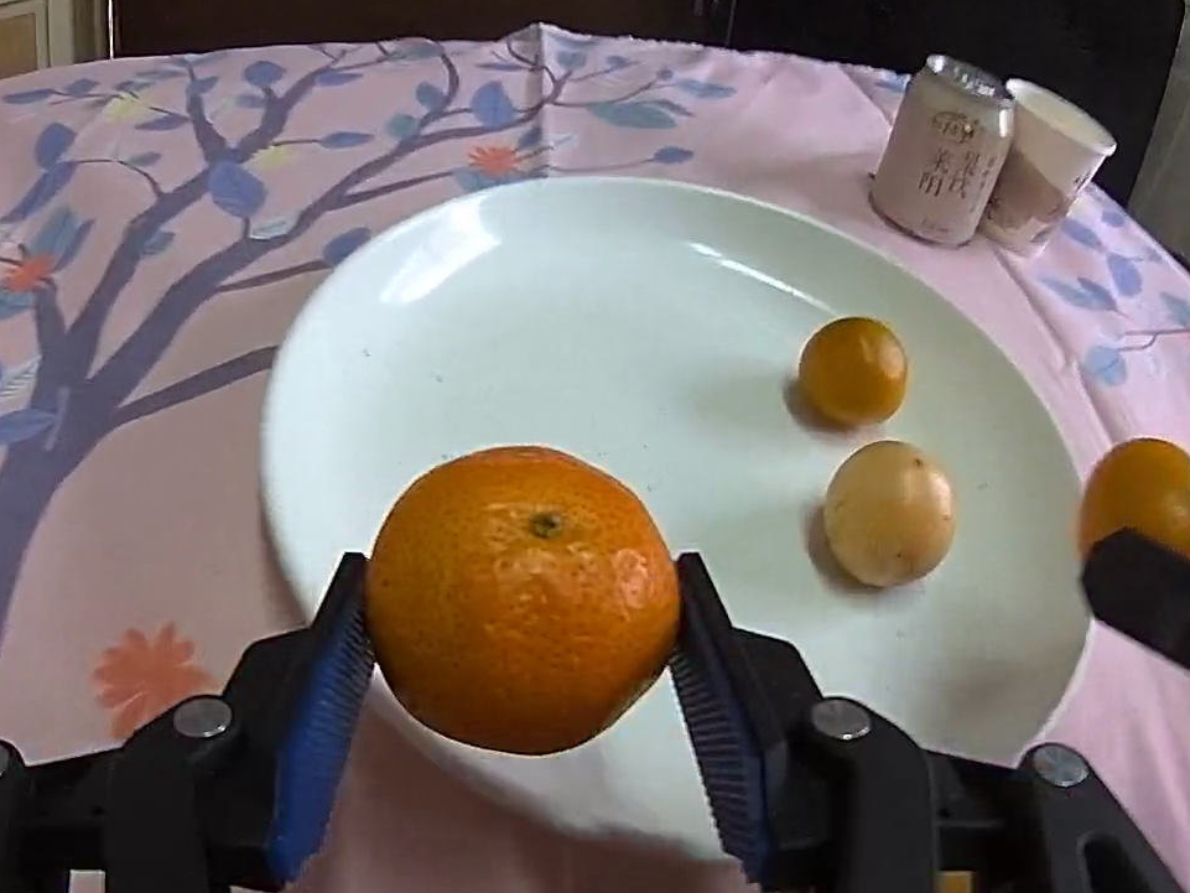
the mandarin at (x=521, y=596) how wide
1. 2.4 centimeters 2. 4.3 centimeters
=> 2
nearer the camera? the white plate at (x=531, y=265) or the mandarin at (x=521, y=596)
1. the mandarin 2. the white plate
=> 1
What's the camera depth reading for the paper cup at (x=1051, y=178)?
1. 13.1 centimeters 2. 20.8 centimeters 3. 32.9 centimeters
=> 3
